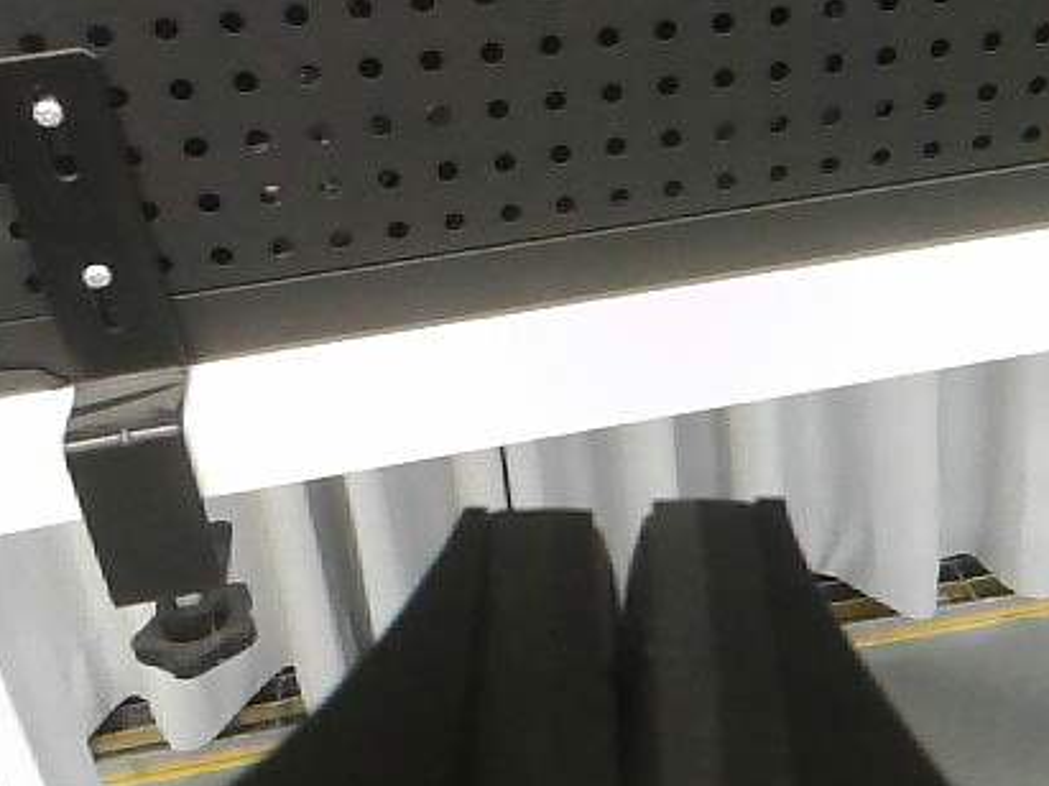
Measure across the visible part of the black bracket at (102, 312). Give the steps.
True size ≈ 18.3 cm
Edge pixels: (37, 57), (195, 673)
Apparent size = √((195 - 37)² + (673 - 57)²) = 636 px
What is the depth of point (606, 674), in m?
0.090
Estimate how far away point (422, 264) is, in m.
0.364
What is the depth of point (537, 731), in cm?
8.3
